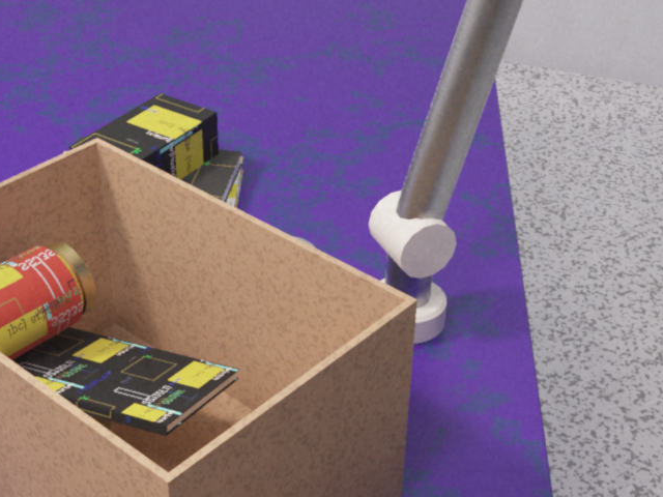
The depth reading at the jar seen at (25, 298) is 0.965 m.
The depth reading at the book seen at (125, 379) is 0.977 m.
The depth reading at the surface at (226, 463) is 0.768 m.
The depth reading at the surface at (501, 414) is 1.108 m.
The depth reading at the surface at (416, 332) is 1.180 m.
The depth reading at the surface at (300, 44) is 1.800 m.
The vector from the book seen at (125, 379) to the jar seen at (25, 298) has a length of 0.109 m.
